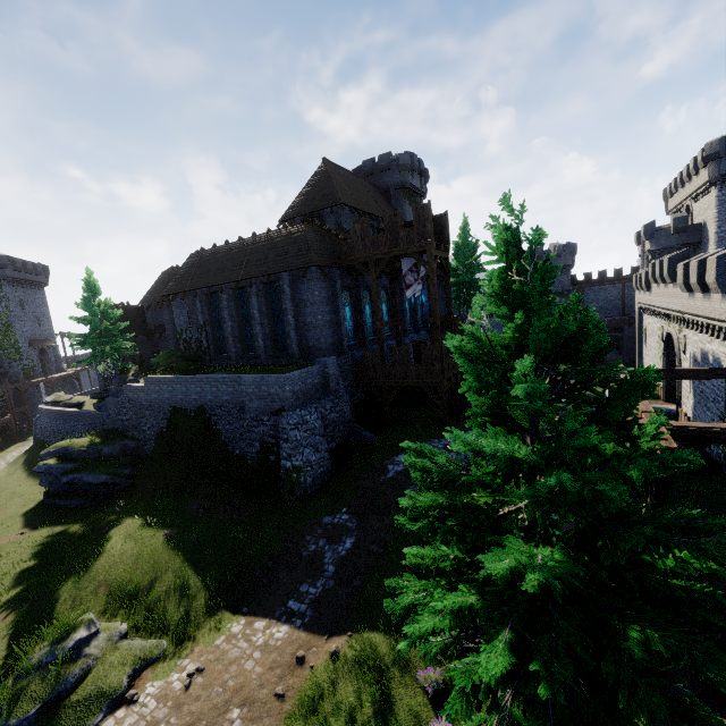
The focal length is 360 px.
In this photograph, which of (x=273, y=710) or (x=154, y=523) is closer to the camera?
(x=273, y=710)

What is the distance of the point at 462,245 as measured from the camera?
1662 inches

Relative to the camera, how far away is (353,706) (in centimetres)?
919

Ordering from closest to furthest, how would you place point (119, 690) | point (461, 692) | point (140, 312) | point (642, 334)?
point (461, 692)
point (119, 690)
point (140, 312)
point (642, 334)

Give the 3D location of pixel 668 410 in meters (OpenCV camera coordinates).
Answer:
(25.25, 3.89, 29.98)

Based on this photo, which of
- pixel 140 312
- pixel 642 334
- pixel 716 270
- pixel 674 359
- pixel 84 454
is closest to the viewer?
pixel 716 270

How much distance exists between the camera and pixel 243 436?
21234 mm

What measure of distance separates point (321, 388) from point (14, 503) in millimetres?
24594

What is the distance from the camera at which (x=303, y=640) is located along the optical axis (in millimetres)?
11688

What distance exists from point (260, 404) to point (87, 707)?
1268 cm

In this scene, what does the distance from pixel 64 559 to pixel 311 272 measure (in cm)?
1998

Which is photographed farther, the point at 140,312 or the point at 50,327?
the point at 50,327

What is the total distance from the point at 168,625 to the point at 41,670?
11.6ft

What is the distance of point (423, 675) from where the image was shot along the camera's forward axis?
9.46 m

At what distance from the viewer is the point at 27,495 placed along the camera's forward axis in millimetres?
27250

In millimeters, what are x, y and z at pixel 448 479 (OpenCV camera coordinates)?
(1315, 1785, 5574)

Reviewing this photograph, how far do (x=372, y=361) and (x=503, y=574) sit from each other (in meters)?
20.1

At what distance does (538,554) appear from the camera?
4.61 m

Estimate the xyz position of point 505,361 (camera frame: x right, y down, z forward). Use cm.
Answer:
(213, -3, 544)

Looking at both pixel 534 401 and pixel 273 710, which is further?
pixel 273 710

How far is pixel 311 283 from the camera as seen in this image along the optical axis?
902 inches

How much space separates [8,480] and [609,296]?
74679mm

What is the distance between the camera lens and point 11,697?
10.6 meters
